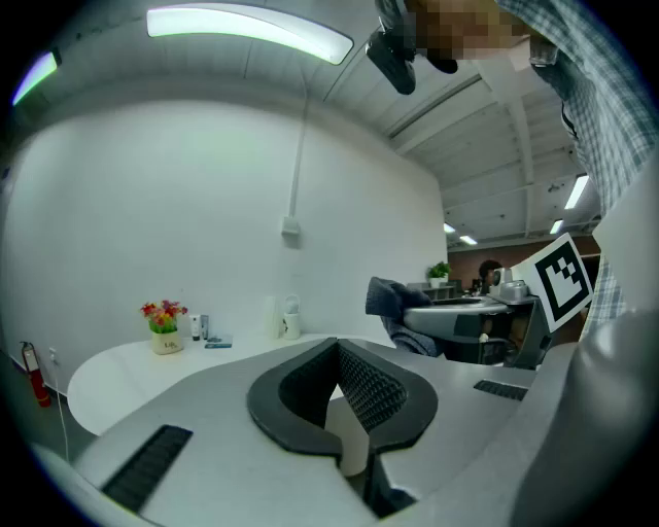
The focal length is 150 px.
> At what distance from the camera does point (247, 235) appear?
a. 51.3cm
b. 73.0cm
b.
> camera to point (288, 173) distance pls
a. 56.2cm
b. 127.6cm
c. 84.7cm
c.
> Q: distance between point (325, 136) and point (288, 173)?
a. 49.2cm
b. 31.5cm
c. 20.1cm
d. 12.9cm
a.
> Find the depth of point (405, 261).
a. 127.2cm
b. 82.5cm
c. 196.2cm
a.
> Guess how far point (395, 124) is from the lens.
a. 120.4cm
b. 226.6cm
a.
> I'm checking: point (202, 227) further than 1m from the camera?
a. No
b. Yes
a.
